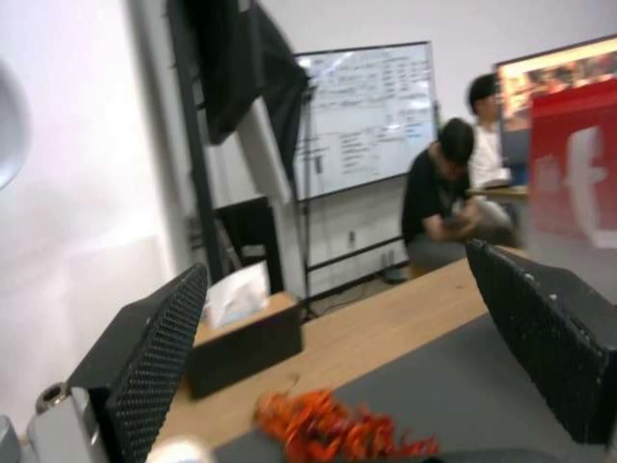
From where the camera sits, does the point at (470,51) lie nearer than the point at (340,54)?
no
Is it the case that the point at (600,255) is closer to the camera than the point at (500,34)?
yes
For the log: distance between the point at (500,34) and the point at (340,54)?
approximately 213 cm
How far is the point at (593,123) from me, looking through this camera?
approximately 27 cm
